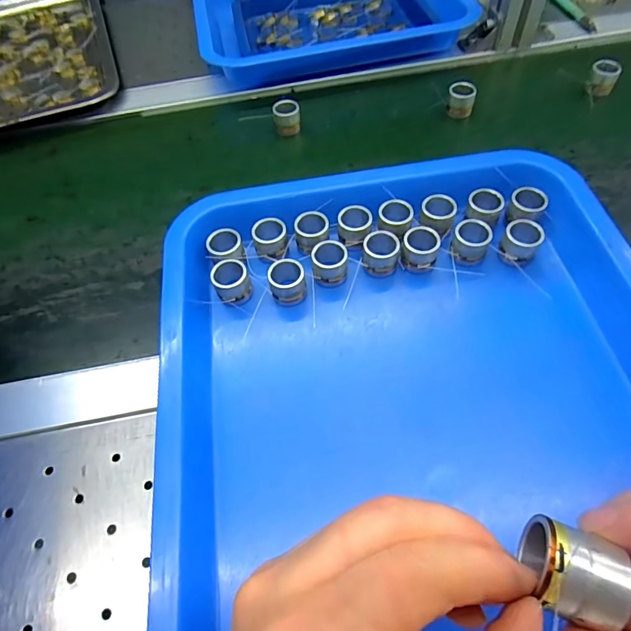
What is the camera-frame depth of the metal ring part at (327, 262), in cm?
31.6
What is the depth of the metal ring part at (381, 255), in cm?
31.8
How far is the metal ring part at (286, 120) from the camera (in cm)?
43.3
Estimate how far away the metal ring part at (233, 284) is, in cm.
31.3
